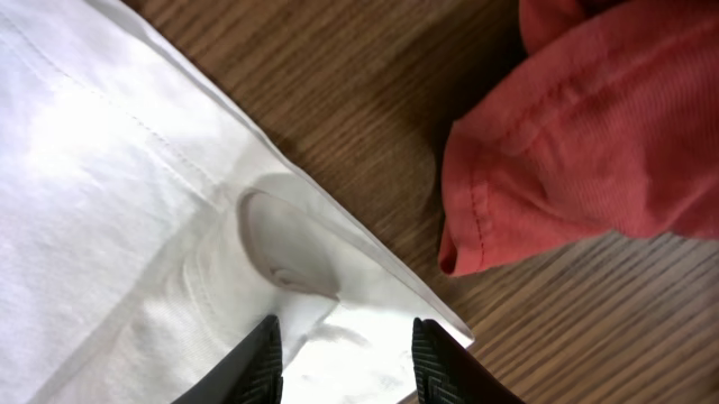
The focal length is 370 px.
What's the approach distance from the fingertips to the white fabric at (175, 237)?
~2.4 cm
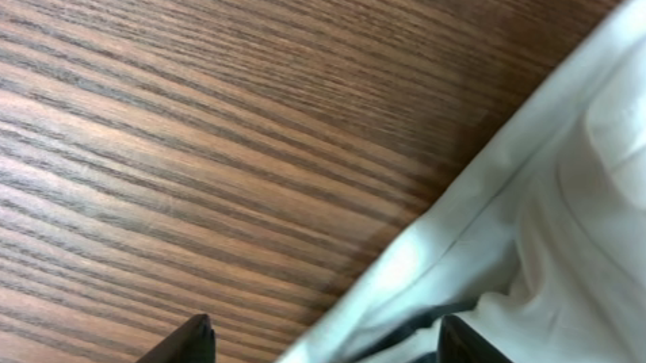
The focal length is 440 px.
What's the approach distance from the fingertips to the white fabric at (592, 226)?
~4.8 cm
